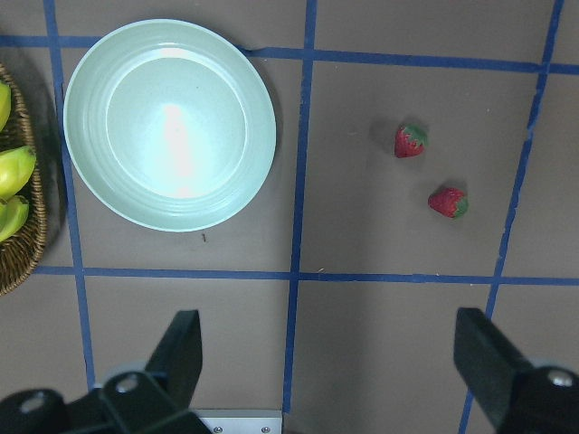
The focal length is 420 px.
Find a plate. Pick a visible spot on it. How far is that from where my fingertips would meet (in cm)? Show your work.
Where the fingertips would meet: pixel (327, 318), depth ≈ 15.9 cm
Plate: pixel (169, 119), depth ≈ 41.2 cm
Forward = object depth - fingertip depth = 41.2 - 15.9 = 25.3 cm
Right of the fingertips ≈ -13.5 cm
Down from the fingertips ≈ -13.2 cm
Distance = sqrt(forward^2 + right^2 + down^2) = sqrt(25.3^2 + (-13.5)^2 + (-13.2)^2) = 31.6 cm
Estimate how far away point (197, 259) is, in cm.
46.6
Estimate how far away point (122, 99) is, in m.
0.402
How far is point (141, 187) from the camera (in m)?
0.428
